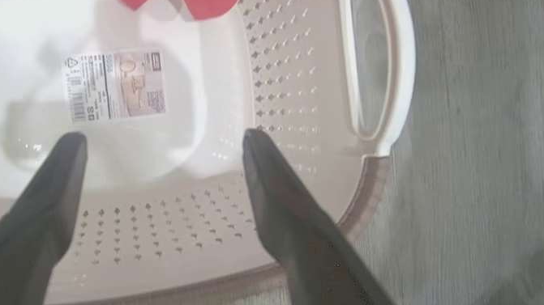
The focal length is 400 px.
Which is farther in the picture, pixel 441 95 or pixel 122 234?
pixel 441 95

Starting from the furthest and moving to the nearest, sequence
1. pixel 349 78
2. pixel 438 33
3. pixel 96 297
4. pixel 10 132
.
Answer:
pixel 438 33
pixel 10 132
pixel 349 78
pixel 96 297

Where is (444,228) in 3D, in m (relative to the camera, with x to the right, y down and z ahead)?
(0.167, 0.074, 0.447)

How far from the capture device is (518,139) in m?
0.468

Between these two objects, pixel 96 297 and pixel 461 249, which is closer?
pixel 96 297

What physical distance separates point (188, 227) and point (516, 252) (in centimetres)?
36.8

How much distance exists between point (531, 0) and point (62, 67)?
48.0 centimetres

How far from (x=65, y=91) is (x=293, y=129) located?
19.7 cm

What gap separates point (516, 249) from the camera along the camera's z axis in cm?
47.5

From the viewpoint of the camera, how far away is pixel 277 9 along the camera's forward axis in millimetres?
290

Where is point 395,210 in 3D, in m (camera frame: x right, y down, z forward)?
(0.116, 0.055, 0.429)

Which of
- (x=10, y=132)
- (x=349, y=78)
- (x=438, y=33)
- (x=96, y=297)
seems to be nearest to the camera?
(x=96, y=297)

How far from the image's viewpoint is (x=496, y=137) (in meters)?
0.460

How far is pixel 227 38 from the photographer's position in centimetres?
35.6

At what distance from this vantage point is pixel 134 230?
0.271m

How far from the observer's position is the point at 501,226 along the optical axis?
1.534 feet

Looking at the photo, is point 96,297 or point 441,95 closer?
point 96,297

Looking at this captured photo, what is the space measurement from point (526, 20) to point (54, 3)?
0.473 m

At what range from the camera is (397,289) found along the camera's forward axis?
435 millimetres

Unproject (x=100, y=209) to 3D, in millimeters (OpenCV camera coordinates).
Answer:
(-136, 47, 306)

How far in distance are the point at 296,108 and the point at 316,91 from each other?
2.8cm

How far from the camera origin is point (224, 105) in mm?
357

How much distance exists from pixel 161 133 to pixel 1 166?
0.465 ft
